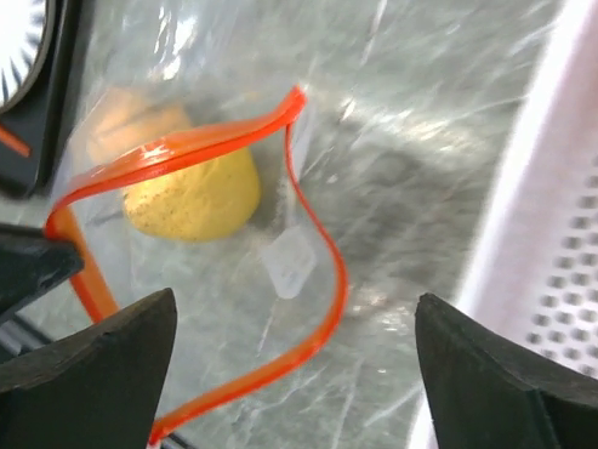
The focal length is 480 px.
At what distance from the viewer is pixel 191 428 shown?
0.40 meters

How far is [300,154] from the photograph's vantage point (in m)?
0.35

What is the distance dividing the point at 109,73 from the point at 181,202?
20.9cm

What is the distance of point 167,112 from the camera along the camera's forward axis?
0.36 metres

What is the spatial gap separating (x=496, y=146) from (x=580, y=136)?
45 mm

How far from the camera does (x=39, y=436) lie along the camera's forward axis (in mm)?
77

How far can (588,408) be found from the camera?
0.06 meters

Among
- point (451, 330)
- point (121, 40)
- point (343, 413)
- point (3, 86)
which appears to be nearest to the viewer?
point (451, 330)

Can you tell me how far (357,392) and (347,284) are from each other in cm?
7.7

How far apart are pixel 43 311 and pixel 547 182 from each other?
0.47 meters

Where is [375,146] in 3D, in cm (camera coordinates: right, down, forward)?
(5.2, -5.2, 32.2)

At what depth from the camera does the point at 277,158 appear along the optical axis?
35.7cm

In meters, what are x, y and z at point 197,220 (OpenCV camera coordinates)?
(-0.064, -0.002, 0.304)

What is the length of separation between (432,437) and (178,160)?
17.2 cm

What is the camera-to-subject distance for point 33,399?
0.08 meters

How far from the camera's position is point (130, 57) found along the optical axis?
42.3cm

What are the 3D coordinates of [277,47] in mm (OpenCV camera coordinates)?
(-16, -129, 356)

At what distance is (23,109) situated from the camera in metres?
0.49

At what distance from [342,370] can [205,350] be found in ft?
0.40

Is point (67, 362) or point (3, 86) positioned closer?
point (67, 362)

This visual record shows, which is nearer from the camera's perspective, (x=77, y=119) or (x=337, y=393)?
(x=337, y=393)

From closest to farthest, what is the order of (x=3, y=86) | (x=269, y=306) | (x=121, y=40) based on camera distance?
(x=269, y=306), (x=121, y=40), (x=3, y=86)

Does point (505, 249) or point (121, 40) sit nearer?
point (505, 249)
